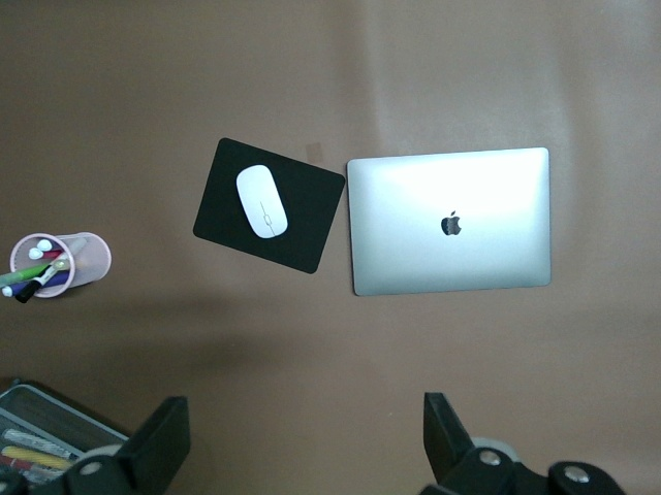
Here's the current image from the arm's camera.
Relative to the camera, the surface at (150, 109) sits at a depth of 620mm.
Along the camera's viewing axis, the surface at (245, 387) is 656mm out.
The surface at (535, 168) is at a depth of 598mm.
